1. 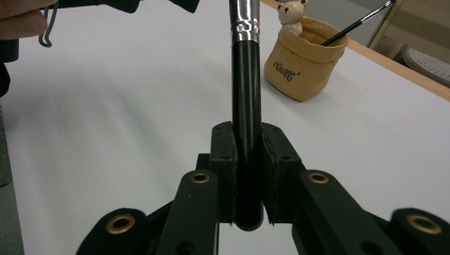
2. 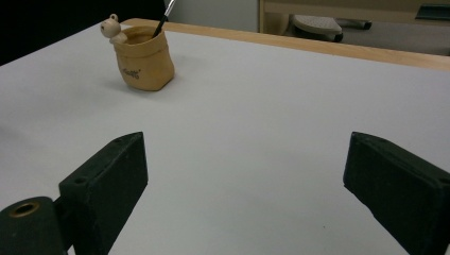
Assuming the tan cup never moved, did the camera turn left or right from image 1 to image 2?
right
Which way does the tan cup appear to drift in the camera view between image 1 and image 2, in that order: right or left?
left
